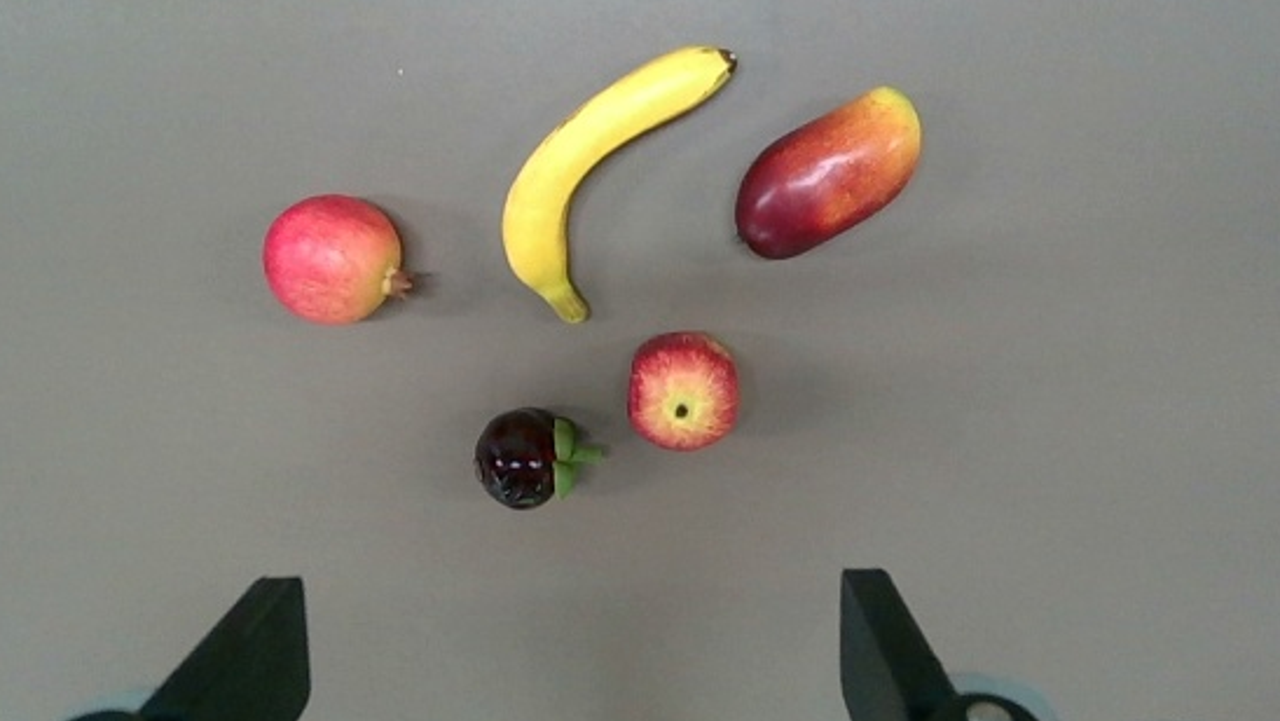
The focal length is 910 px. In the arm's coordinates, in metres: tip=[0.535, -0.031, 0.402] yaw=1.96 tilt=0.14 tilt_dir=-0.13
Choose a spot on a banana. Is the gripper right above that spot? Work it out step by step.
Banana: at (672, 83)
Spot straight below the gripper: (666, 213)
Offset right in the image ≈ 0.006 m
Offset up in the image ≈ 0.081 m
Image right, in the arm's axes = (cos(yaw), sin(yaw)) = (cos(1.96), sin(1.96)) = (-0.379, 0.925)
Image up, in the arm's axes = (-sin(yaw), cos(yaw)) = (-0.925, -0.379)
Move = offset right * image right + offset up * image up = 0.006 * (-0.379, 0.925) + 0.081 * (-0.925, -0.379) = (-0.077, -0.025) m
Target = tip + move = (0.535, -0.031) + (-0.077, -0.025) = (0.458, -0.056) m
Distance to move = sqrt((-0.077)^2 + (-0.025)^2) = 0.081 m
Lined up (within 0.02 m)? 0.081 >= 0.02, so no
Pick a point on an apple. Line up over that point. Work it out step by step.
Apple: at (684, 375)
Spot straight below the gripper: (666, 213)
Offset right in the image ≈ 0.012 m
Offset up in the image ≈ -0.087 m
Image right, in the arm's axes = (cos(yaw), sin(yaw)) = (cos(1.96), sin(1.96)) = (-0.379, 0.925)
Image up, in the arm's axes = (-sin(yaw), cos(yaw)) = (-0.925, -0.379)
Move = offset right * image right + offset up * image up = 0.012 * (-0.379, 0.925) + (-0.087) * (-0.925, -0.379) = (0.076, 0.044) m
Target = tip + move = (0.535, -0.031) + (0.076, 0.044) = (0.611, 0.013) m
Distance to move = sqrt(0.076^2 + 0.044^2) = 0.088 m
Already lined up (within 0.02 m)? 0.088 >= 0.02, so no
